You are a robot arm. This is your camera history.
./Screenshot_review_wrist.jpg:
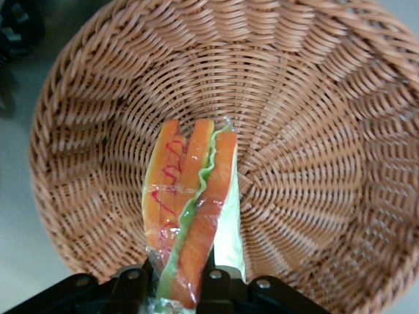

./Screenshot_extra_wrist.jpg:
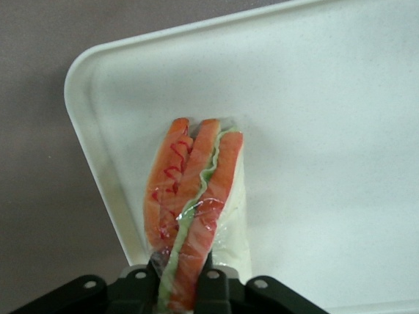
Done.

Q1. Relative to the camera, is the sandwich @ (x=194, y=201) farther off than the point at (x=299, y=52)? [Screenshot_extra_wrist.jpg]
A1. Nope

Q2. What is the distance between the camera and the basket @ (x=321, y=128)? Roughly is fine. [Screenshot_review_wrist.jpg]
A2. Roughly 9in.

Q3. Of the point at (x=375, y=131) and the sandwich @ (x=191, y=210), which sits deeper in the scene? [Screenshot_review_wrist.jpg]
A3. My answer is the point at (x=375, y=131).

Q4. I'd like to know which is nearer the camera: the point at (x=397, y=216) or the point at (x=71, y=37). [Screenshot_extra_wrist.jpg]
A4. Looks like the point at (x=71, y=37).

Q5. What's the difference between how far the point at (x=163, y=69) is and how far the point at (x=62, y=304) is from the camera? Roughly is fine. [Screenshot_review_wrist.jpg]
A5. Something like 5in.

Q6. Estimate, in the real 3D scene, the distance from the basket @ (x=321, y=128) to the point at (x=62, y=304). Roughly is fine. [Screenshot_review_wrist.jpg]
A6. Just about 8in.

